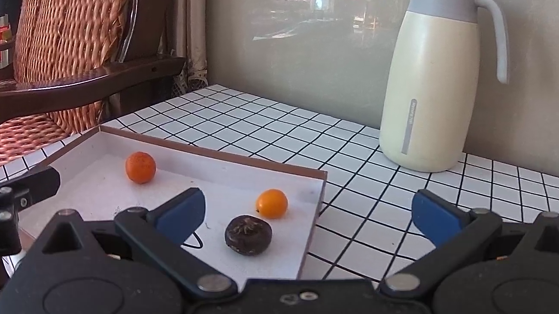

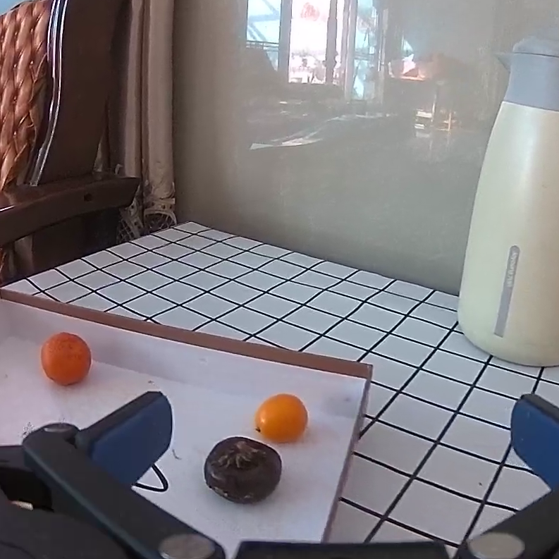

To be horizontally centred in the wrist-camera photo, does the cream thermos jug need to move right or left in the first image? left
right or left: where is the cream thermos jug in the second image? right
